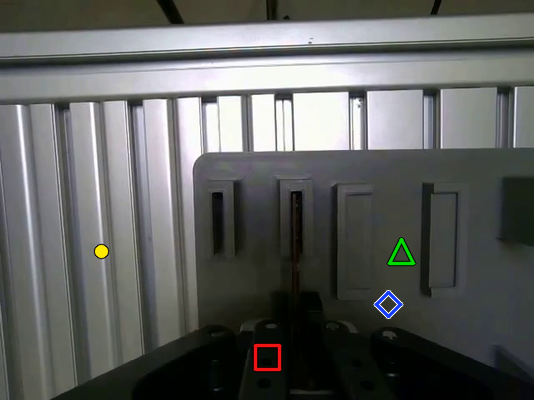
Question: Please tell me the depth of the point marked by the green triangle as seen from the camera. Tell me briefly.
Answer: Somewhere near 17.1 centimetres.

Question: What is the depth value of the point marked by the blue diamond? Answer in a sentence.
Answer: Its depth is about 17.3 centimetres.

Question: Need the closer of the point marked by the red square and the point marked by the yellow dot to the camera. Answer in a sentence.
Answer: The point marked by the red square is nearer.

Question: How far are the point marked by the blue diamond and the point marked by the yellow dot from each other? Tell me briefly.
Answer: About 15.8 centimetres apart.

